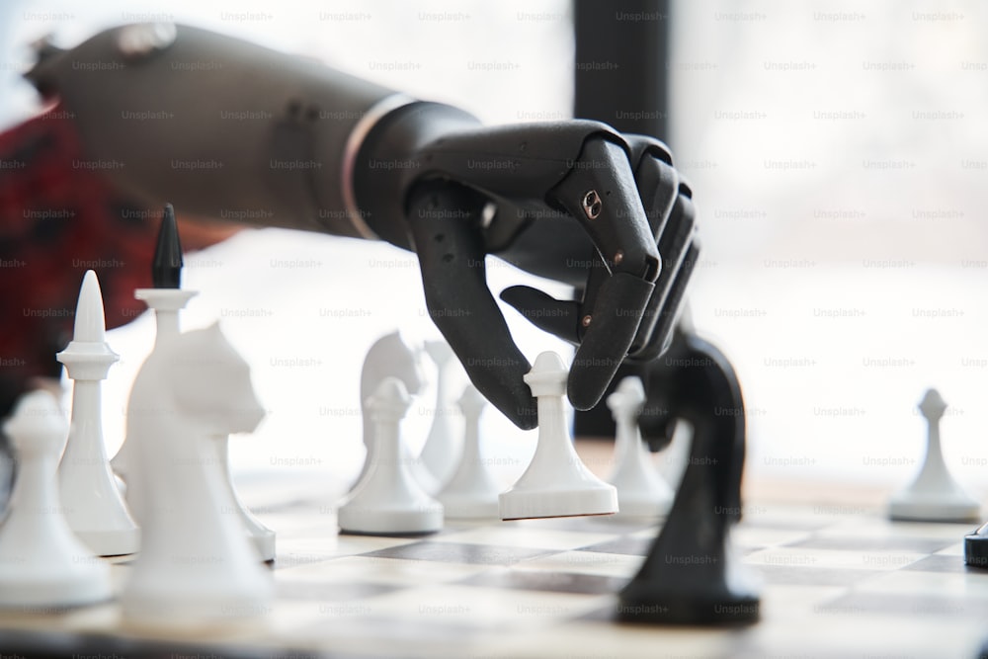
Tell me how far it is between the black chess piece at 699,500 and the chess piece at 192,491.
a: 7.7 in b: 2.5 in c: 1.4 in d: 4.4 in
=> d
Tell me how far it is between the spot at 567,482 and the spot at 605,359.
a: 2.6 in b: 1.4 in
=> b
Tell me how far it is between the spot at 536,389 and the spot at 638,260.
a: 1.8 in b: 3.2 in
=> a
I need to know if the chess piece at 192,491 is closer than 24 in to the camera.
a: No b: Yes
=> b
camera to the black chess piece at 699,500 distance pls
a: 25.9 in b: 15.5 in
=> b
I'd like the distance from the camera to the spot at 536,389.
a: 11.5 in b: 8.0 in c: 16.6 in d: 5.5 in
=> c
